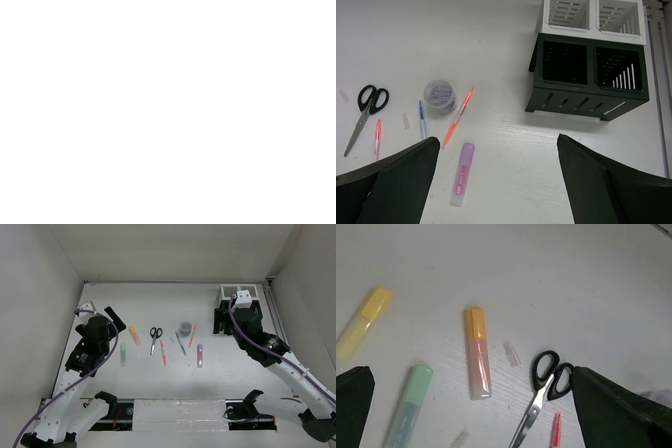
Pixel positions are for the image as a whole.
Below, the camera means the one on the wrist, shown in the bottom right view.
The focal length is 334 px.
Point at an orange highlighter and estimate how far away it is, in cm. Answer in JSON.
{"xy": [478, 351], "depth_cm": 42.0}
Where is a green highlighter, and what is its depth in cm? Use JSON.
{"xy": [407, 417], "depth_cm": 37.1}
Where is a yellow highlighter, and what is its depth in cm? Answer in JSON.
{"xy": [356, 331], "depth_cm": 37.8}
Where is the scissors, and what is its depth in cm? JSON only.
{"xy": [541, 400], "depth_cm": 44.1}
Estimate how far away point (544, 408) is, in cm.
44.4
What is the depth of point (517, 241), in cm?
49.6
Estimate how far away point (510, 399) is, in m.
0.430
